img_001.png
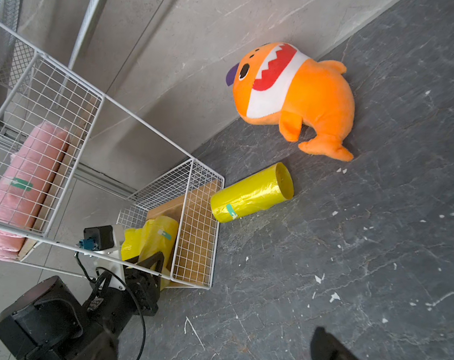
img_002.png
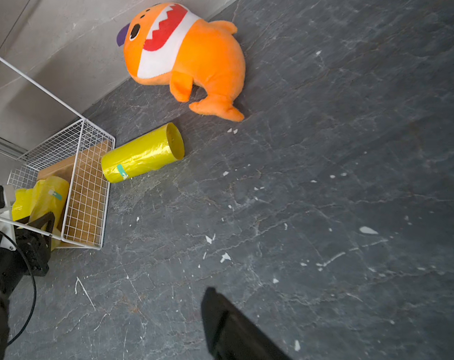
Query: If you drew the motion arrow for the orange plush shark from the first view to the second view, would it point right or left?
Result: left
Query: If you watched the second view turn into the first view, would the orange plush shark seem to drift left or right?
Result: right
